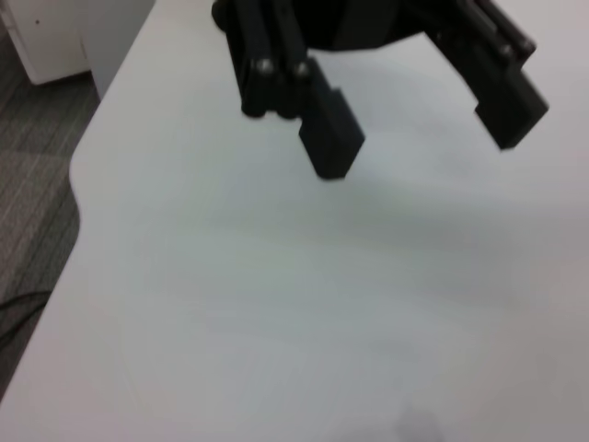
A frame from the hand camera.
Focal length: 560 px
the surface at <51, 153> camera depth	1401 millimetres.
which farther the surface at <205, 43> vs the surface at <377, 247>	The surface at <205, 43>.
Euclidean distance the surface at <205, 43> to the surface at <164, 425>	265 millimetres.
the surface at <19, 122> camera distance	1467 millimetres.
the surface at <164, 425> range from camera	223 millimetres.
